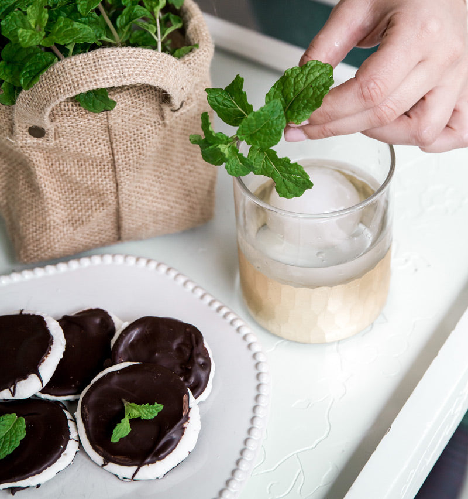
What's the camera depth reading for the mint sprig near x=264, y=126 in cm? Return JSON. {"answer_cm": 39.5}
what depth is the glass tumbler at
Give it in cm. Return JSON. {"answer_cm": 46.9}
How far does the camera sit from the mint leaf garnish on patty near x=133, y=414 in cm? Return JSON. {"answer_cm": 43.6}
